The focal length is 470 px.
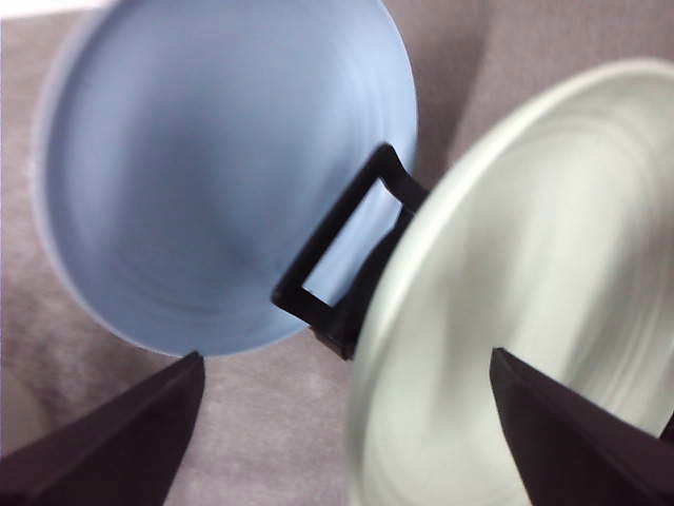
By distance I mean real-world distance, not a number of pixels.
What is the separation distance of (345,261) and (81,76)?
17.0cm

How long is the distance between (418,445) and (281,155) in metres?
0.165

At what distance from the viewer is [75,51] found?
16.6cm

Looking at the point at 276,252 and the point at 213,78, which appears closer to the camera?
the point at 213,78

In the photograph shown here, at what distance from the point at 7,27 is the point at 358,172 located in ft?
1.886

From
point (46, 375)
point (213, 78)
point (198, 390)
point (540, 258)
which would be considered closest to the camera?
point (198, 390)

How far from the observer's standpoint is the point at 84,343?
1.219 feet

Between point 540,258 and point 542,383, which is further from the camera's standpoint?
point 540,258

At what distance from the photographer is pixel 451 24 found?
0.362 m

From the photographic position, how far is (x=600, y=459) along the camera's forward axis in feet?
0.261

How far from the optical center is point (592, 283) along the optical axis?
200 mm

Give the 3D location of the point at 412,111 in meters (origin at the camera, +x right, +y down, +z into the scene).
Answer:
(0.038, -0.081, 0.273)

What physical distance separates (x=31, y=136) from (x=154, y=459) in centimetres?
50.1

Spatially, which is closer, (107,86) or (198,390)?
(198,390)

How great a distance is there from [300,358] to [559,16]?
0.972 ft

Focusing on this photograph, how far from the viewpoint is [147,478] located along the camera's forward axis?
96 mm

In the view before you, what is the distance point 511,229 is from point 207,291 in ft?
0.529

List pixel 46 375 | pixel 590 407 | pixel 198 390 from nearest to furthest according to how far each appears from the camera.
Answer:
pixel 590 407, pixel 198 390, pixel 46 375

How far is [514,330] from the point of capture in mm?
180

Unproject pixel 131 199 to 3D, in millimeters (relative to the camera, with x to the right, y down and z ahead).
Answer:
(-95, -23, 211)

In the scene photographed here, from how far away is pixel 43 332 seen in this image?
388mm

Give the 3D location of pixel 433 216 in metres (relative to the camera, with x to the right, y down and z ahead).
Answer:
(0.020, -0.008, 0.111)

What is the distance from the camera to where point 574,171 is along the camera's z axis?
6.65 inches
